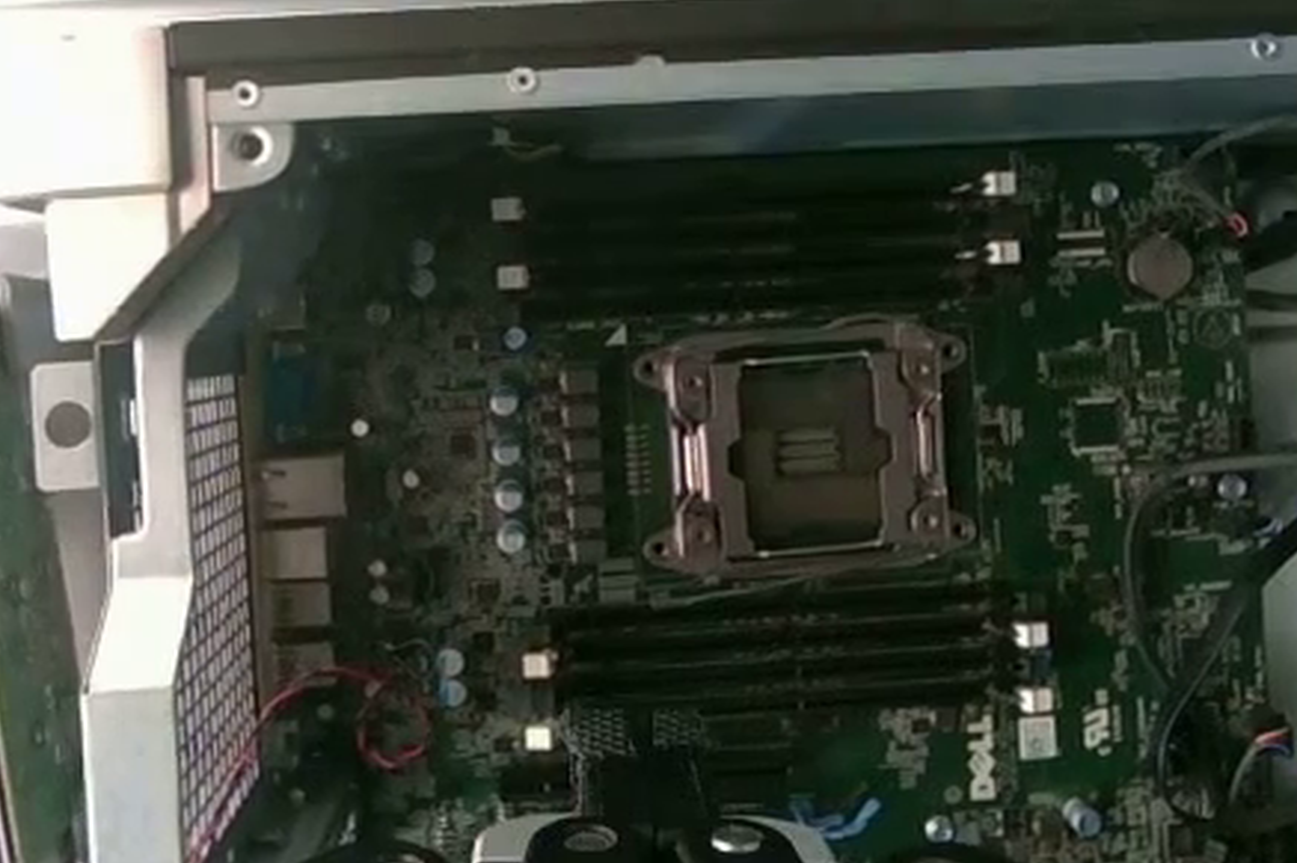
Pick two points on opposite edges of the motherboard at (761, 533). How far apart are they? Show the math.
True size ~ 26.3 cm
Opposite edges: (253, 519), (1116, 543)
Apparent size = sqrt((1116 - 253)**2 + (543 - 519)**2) = 863 px
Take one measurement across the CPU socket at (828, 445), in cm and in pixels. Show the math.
True size ~ 8.2 cm
Opposite edges: (676, 454), (942, 440)
Apparent size = sqrt((942 - 676)**2 + (454 - 440)**2) = 266 px
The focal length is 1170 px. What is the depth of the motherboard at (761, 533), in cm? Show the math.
Depth = focal length * true size / apparent size = 1170 * 26.3 / 863 = 35.7 cm
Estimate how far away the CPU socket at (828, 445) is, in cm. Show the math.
Depth = focal length * true size / apparent size = 1170 * 8.2 / 266 = 36.1 cm
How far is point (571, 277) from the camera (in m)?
0.36
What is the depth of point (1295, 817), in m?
0.35
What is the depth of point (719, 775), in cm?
36.0
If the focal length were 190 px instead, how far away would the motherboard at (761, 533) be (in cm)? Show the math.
Depth = focal length * true size / apparent size = 190 * 26.3 / 863 = 5.8 cm
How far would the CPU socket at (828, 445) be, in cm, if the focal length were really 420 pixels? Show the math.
Depth = focal length * true size / apparent size = 420 * 8.2 / 266 = 12.9 cm
